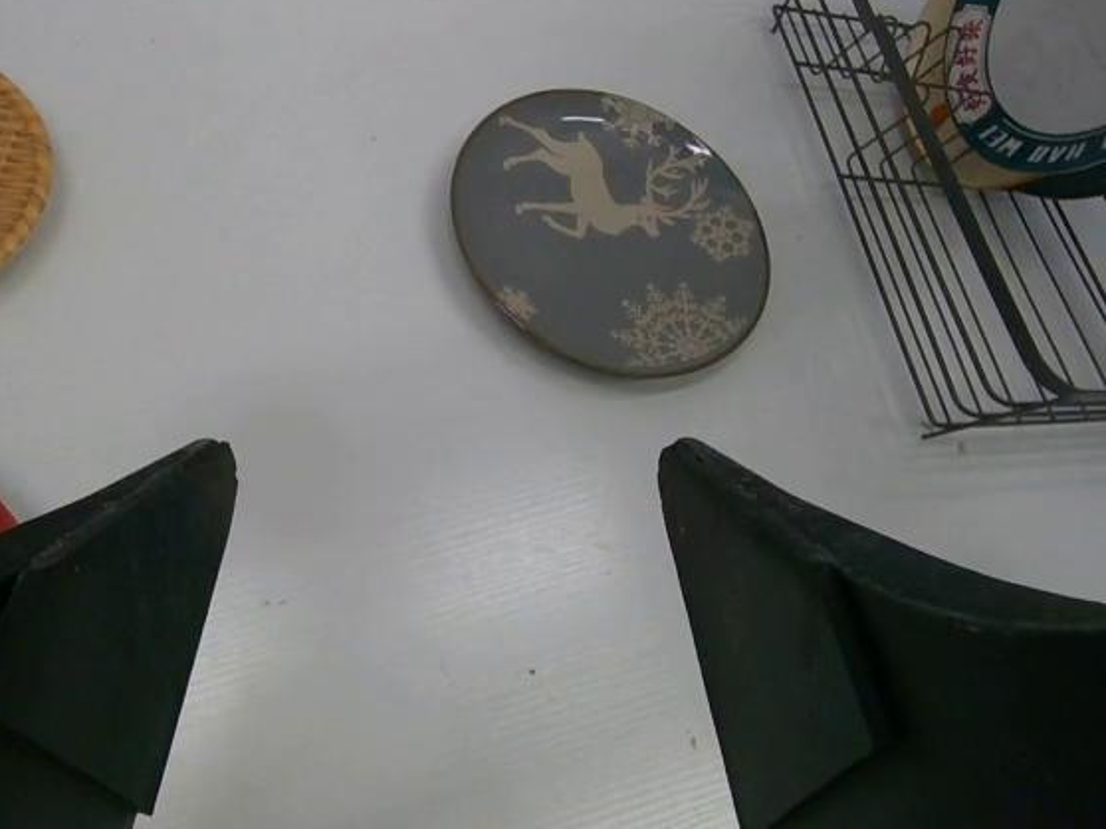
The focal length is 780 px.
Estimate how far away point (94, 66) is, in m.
0.46
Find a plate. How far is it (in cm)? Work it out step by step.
Pixel: (605, 229)
Opposite edges: (472, 137), (750, 331)
Span in the image = sqrt((750 - 472)**2 + (331 - 137)**2) = 339 px
Actual span ~ 20.9 cm
Depth = focal length * actual span / span in the image = 780 * 20.9 / 339 = 48.1 cm
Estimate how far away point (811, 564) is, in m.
0.09
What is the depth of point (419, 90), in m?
0.51
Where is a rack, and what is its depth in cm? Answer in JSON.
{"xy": [990, 282], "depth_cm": 42.9}
